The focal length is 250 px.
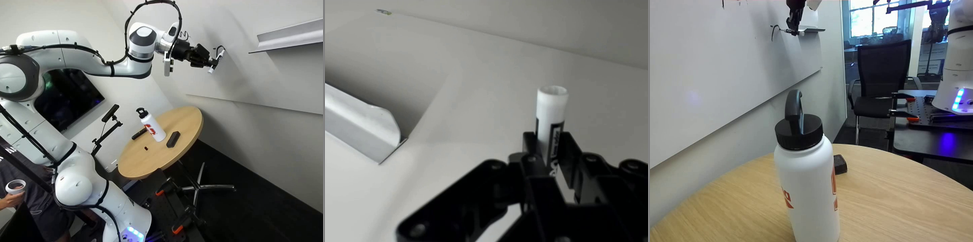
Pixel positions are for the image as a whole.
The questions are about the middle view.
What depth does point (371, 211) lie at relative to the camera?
0.23 m

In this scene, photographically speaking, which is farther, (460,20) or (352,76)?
(460,20)

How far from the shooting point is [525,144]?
0.15m

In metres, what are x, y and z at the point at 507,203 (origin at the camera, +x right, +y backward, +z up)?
(0.010, -0.123, -0.041)

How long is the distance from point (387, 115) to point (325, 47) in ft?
0.99

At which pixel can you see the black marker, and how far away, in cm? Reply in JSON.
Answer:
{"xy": [549, 125], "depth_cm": 14.7}

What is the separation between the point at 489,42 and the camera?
42.4 cm

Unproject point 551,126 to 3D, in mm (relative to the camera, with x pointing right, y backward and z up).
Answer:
(39, -147, -3)

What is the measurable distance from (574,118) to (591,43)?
6.63 inches

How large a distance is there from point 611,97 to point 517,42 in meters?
0.18

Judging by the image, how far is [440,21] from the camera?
509mm

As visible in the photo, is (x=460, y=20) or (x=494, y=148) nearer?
(x=494, y=148)

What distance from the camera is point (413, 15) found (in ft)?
1.75

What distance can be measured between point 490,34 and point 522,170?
0.37 m

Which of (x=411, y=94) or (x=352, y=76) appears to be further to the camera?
(x=352, y=76)

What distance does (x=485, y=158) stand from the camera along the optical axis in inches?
10.02

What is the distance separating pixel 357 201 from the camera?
0.768ft

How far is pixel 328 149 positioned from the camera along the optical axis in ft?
0.92
